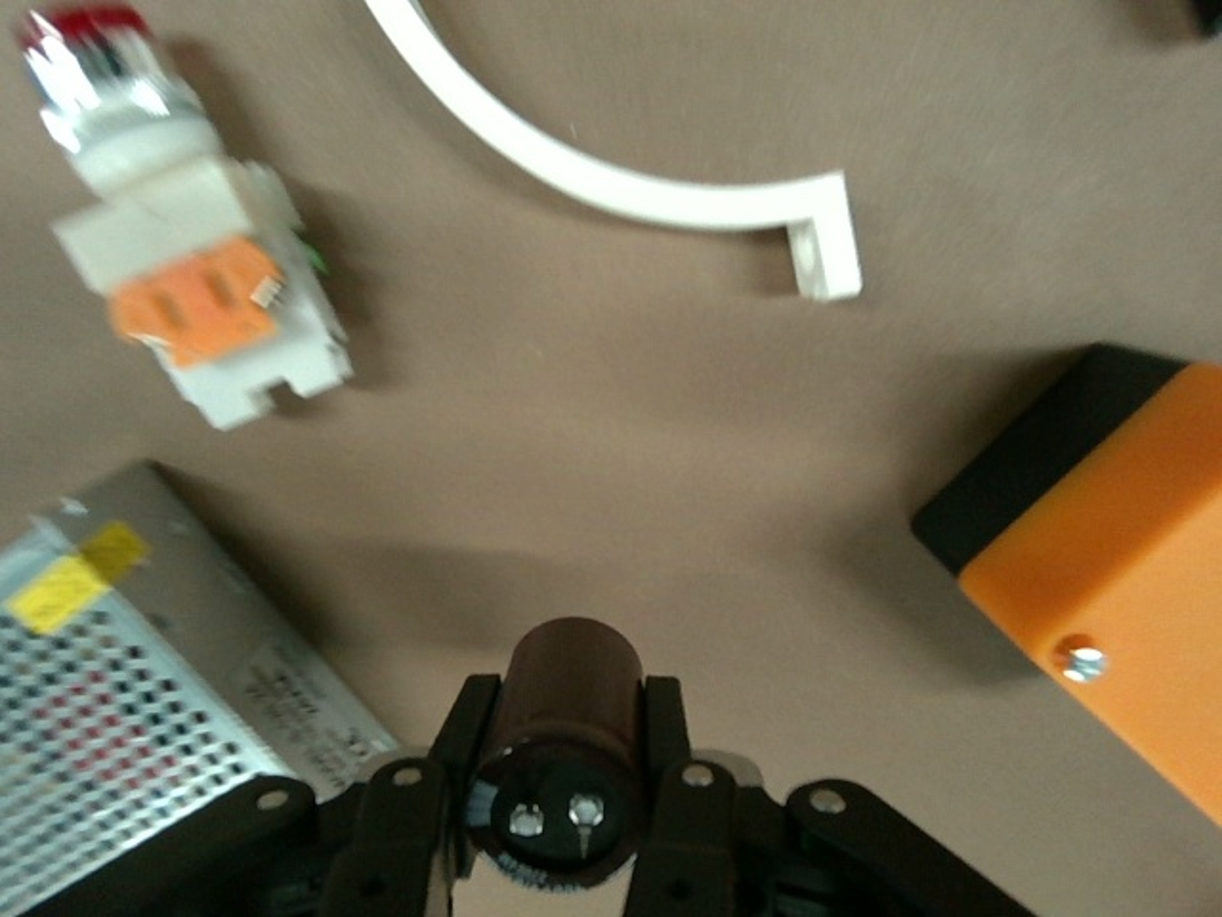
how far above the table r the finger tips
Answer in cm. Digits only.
4.5
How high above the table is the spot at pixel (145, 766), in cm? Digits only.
3.8
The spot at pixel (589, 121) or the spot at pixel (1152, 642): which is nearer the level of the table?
spot at pixel (589, 121)
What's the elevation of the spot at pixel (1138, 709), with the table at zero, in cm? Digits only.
6.4
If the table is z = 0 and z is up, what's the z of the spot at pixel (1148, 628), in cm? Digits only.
6.3
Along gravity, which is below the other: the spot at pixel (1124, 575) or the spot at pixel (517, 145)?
spot at pixel (517, 145)
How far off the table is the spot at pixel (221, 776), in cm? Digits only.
3.8
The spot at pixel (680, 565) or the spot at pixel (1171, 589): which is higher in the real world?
spot at pixel (1171, 589)
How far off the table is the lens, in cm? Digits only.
18.0
